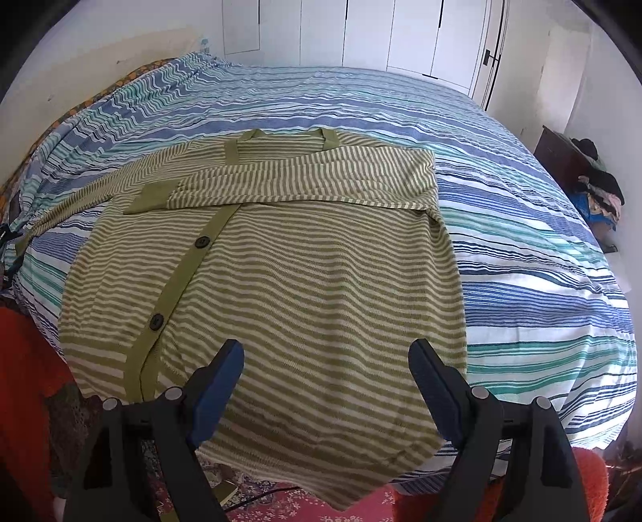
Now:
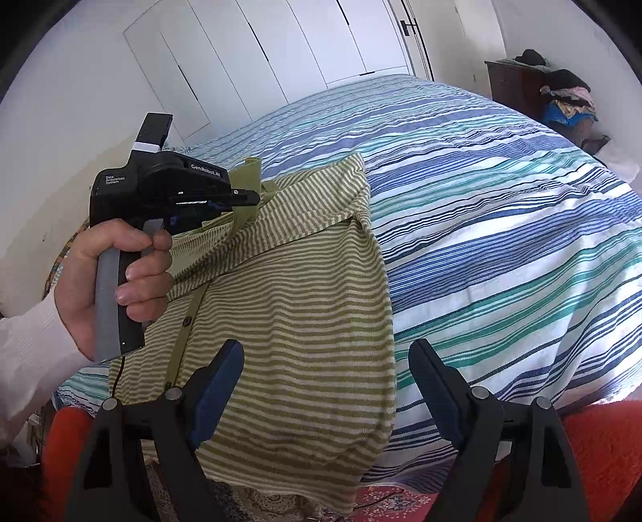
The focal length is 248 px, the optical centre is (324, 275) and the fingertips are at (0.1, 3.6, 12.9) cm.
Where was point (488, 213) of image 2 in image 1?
[536, 270]
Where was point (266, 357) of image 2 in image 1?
[325, 327]
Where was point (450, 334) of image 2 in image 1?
[501, 362]
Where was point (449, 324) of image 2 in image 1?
[501, 353]
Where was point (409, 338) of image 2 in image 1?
[471, 353]
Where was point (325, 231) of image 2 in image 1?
[394, 210]
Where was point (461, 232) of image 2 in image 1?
[516, 276]
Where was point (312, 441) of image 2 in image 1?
[369, 439]
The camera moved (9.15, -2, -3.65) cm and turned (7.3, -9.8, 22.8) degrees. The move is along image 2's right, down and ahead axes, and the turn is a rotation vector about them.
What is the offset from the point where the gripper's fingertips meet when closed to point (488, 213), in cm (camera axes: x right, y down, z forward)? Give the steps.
Same point in image 1: (536, 270)
Lens distortion: too large to triangulate
Estimated depth ≈ 20.7 cm
Right of the camera ≈ 16.8 cm
Down from the camera ≈ -6.4 cm
From the fingertips = (right, down, depth) - fingertips = (16.8, -6.4, 20.7) - (0.1, 3.6, 12.9) = (16.7, -10.0, 7.8) cm
If I closed now, would that point be between the fingertips? no
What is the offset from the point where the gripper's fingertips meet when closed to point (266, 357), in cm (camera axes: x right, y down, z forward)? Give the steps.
Same point in image 1: (325, 327)
Lens distortion: small
With the camera's turn undone = (325, 327) rotated by (-7.3, 9.8, -22.8) degrees = (396, 348)
Parallax in x = 396 - 266 = 130 px
Pixels from centre = 396 - 324 = 72 px
Depth = (focal length · move right - pixels from centre · move ahead) / parallax = (248 · 9.15 - 72 · (-3.65)) / 130 = (2269.2 - (-262.8)) / 130 = 2532 / 130 = 19.5 cm
Right of the camera ≈ -4.8 cm
Down from the camera ≈ 6.8 cm
From the fingertips = (right, down, depth) - fingertips = (-4.8, 6.8, 19.5) - (0.1, 3.6, 12.9) = (-4.9, 3.2, 6.6) cm
If I closed now, would that point be between the fingertips? no
